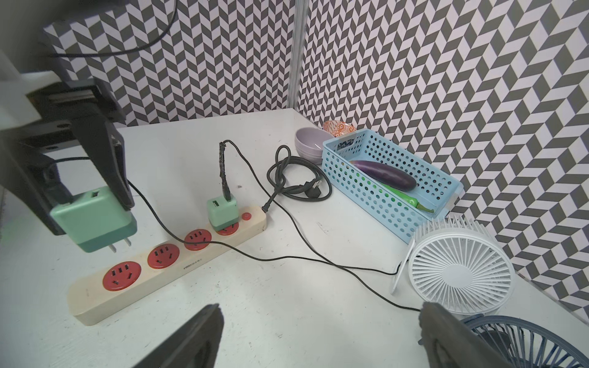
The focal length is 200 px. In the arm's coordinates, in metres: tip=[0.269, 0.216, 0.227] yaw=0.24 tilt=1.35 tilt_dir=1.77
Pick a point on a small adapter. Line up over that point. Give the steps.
Small adapter: at (222, 212)
Going straight down, the gripper lands: below the image
Gap right in the image ≈ -0.115 m
Gap up in the image ≈ 0.188 m
Image right, in the arm's axes = (cos(yaw), sin(yaw)) = (cos(0.24), sin(0.24)) = (0.971, 0.238)
Image up, in the arm's axes = (-sin(yaw), cos(yaw)) = (-0.238, 0.971)
Move = gap right × image right + gap up × image up = -0.115 × (0.971, 0.238) + 0.188 × (-0.238, 0.971) = (-0.156, 0.155) m
New position = tip + move = (0.269, 0.216) + (-0.156, 0.155) = (0.113, 0.371) m
Distance to move = √((-0.156)² + 0.155²) = 0.220 m
Lined up already (within 0.02 m)? 0.220 ≥ 0.02, so no
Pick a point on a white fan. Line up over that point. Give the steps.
White fan: at (458, 270)
Going straight down, the gripper lands: below the image
Gap right in the image ≈ 0.235 m
Gap up in the image ≈ 0.122 m
Image right, in the arm's axes = (cos(yaw), sin(yaw)) = (cos(0.24), sin(0.24)) = (0.971, 0.238)
Image up, in the arm's axes = (-sin(yaw), cos(yaw)) = (-0.238, 0.971)
Move = gap right × image right + gap up × image up = 0.235 × (0.971, 0.238) + 0.122 × (-0.238, 0.971) = (0.199, 0.174) m
New position = tip + move = (0.269, 0.216) + (0.199, 0.174) = (0.468, 0.390) m
Distance to move = √(0.199² + 0.174²) = 0.264 m
Lined up already (within 0.02 m)? 0.264 ≥ 0.02, so no
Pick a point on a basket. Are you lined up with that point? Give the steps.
Basket: at (366, 178)
Going straight down, the gripper lands: below the image
Gap right in the image ≈ 0.143 m
Gap up in the image ≈ 0.313 m
Image right, in the arm's axes = (cos(yaw), sin(yaw)) = (cos(0.24), sin(0.24)) = (0.971, 0.238)
Image up, in the arm's axes = (-sin(yaw), cos(yaw)) = (-0.238, 0.971)
Move = gap right × image right + gap up × image up = 0.143 × (0.971, 0.238) + 0.313 × (-0.238, 0.971) = (0.064, 0.338) m
New position = tip + move = (0.269, 0.216) + (0.064, 0.338) = (0.333, 0.554) m
Distance to move = √(0.064² + 0.338²) = 0.344 m
Lined up (within 0.02 m)? 0.344 ≥ 0.02, so no
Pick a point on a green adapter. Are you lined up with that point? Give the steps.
Green adapter: at (92, 219)
Going straight down, the gripper lands: below the image
Gap right in the image ≈ -0.194 m
Gap up in the image ≈ 0.088 m
Image right, in the arm's axes = (cos(yaw), sin(yaw)) = (cos(0.24), sin(0.24)) = (0.971, 0.238)
Image up, in the arm's axes = (-sin(yaw), cos(yaw)) = (-0.238, 0.971)
Move = gap right × image right + gap up × image up = -0.194 × (0.971, 0.238) + 0.088 × (-0.238, 0.971) = (-0.209, 0.039) m
New position = tip + move = (0.269, 0.216) + (-0.209, 0.039) = (0.060, 0.255) m
Distance to move = √((-0.209)² + 0.039²) = 0.213 m
Lined up (within 0.02 m)? 0.213 ≥ 0.02, so no
